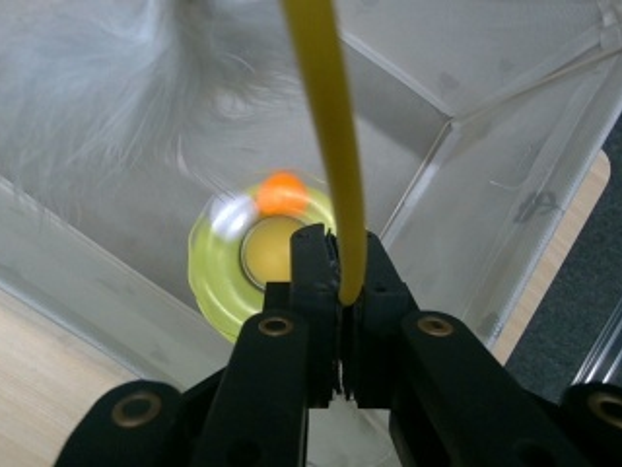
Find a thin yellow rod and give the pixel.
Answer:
(329, 137)

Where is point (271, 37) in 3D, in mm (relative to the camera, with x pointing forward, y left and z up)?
(362, 35, 168)

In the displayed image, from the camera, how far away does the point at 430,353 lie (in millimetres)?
67

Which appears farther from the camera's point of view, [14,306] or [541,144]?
[14,306]

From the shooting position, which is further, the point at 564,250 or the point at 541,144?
the point at 564,250

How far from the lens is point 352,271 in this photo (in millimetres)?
76

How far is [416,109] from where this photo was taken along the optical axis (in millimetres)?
378

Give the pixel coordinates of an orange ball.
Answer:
(278, 191)

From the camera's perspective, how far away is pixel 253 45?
0.360m

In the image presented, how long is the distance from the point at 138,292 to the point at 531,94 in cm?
31.2

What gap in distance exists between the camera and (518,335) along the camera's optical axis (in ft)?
1.285

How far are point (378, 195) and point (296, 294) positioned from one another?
0.977ft

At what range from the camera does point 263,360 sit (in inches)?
2.57

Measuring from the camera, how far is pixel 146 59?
1.138 ft

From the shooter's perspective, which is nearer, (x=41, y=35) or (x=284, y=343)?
(x=284, y=343)

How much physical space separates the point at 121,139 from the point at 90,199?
2.19 inches

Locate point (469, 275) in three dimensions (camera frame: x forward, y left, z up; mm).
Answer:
(221, -81, -22)

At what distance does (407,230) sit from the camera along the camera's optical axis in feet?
1.157

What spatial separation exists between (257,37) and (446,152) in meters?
0.192
